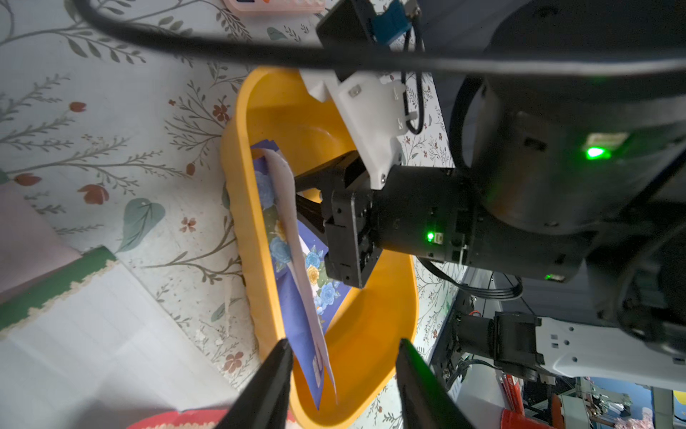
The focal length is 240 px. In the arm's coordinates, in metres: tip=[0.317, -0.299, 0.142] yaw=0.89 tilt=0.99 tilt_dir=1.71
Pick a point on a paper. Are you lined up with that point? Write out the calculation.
Paper: at (103, 364)
Where the gripper would land if lowered straight down: (272, 326)
Offset right in the image ≈ -0.063 m
Offset up in the image ≈ -0.018 m
Image right, in the arm's axes = (cos(yaw), sin(yaw)) = (cos(0.89), sin(0.89)) = (0.629, 0.777)
Image up, in the arm's axes = (-sin(yaw), cos(yaw)) = (-0.777, 0.629)
Move = offset right × image right + offset up × image up = -0.063 × (0.629, 0.777) + (-0.018) × (-0.777, 0.629) = (-0.026, -0.060) m
Goal = tip + move = (0.317, -0.299) + (-0.026, -0.060) = (0.291, -0.359) m
Distance to move = √((-0.026)² + (-0.060)²) = 0.065 m
Lined up (within 0.02 m)? 0.065 ≥ 0.02, so no
